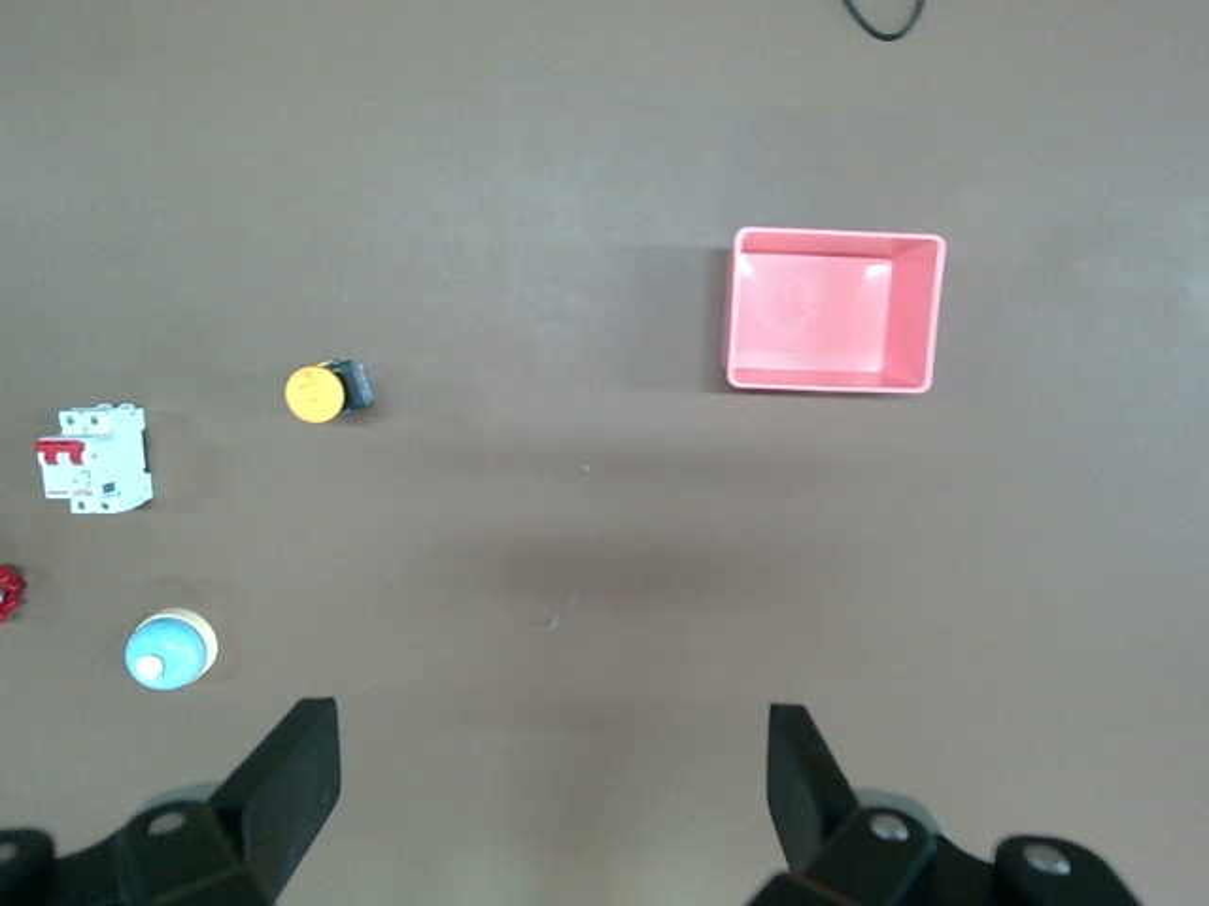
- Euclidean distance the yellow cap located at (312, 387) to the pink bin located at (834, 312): 39.1 centimetres.
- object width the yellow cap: 4.0 centimetres.
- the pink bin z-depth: 57.1 centimetres.
